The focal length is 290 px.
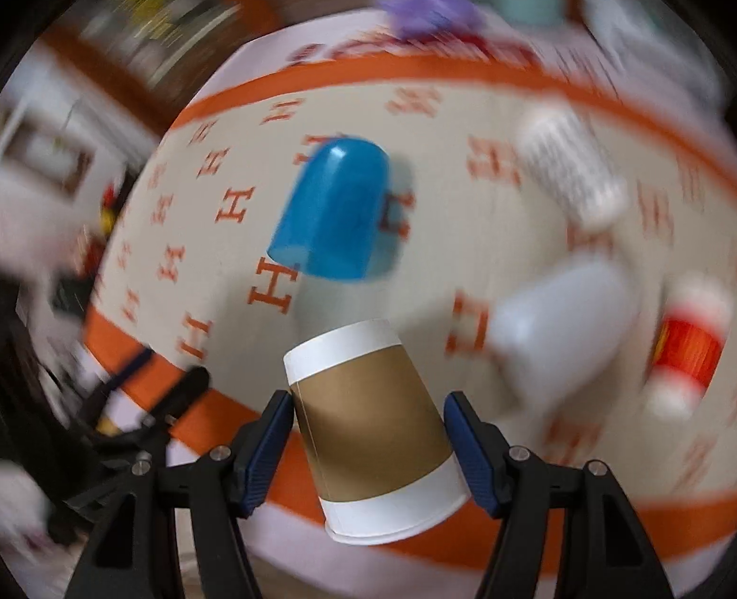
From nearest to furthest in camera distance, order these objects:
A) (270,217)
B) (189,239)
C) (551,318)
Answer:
1. (551,318)
2. (270,217)
3. (189,239)

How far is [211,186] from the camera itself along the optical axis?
309 mm

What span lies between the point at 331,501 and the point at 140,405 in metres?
0.329

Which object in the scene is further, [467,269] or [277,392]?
[467,269]

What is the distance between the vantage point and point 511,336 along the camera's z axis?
0.132 m

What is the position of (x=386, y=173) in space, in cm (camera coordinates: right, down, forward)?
(1.4, -9.6, 20.5)

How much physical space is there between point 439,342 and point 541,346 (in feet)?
0.261

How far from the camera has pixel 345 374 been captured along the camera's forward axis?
10.4 cm

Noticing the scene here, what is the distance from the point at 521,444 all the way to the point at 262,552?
9.92 inches

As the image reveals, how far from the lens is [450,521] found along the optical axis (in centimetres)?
15.7

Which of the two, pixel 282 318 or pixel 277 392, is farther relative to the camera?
pixel 282 318

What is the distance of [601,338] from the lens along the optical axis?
0.120m

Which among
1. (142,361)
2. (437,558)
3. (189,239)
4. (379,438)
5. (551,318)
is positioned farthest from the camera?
(189,239)

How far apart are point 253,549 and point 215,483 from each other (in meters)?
0.240

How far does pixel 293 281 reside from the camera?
23.7cm

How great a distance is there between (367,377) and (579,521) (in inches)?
3.55

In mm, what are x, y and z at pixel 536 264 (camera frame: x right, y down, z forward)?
(123, -28, 187)

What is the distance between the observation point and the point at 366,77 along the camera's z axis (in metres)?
0.290

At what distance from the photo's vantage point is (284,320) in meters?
0.231

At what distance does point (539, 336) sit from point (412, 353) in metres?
0.092

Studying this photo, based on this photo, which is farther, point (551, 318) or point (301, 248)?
point (301, 248)

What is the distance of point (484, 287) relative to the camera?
0.194m

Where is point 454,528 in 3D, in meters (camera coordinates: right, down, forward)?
(0.063, 0.164, 0.154)
